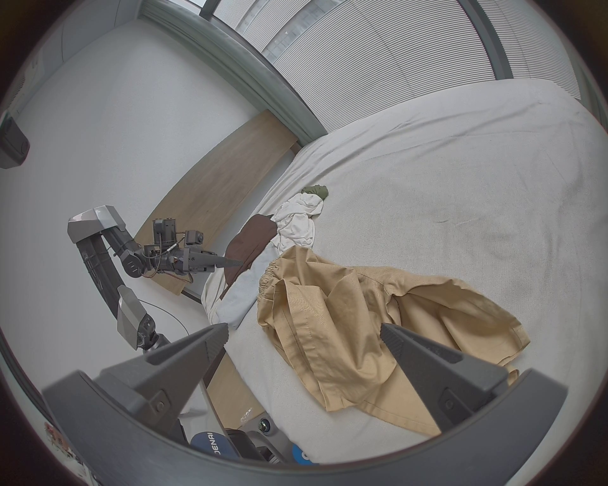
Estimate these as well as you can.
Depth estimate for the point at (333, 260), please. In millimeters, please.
That's 365 mm.

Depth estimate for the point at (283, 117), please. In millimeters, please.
That's 1135 mm.

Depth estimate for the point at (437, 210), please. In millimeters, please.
That's 251 mm.

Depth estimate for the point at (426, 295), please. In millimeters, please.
That's 166 mm.

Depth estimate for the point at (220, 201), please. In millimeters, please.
That's 941 mm.

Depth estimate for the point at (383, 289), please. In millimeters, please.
That's 212 mm.

